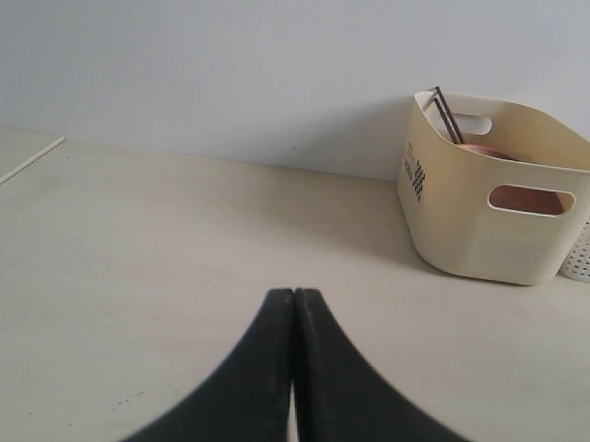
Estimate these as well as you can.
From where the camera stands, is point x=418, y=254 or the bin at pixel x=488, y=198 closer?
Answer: The bin at pixel x=488, y=198.
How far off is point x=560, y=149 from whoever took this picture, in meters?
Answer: 0.548 meters.
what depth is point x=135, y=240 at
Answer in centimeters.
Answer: 48.2 centimeters.
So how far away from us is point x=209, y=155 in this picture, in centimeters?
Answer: 69.6 centimeters.
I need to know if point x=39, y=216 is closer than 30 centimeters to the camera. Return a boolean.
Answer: False
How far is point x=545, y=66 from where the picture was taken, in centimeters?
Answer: 60.2 centimeters.
